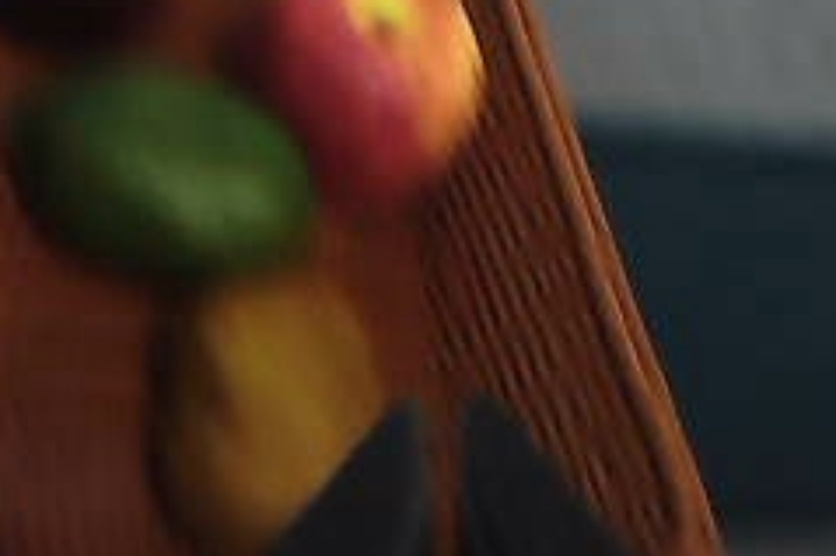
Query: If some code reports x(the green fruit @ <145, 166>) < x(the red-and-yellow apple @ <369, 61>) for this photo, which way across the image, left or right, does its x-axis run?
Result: right
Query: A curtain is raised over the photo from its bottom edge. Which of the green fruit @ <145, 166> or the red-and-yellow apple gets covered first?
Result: the green fruit
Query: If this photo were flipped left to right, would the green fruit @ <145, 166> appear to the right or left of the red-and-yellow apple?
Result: right
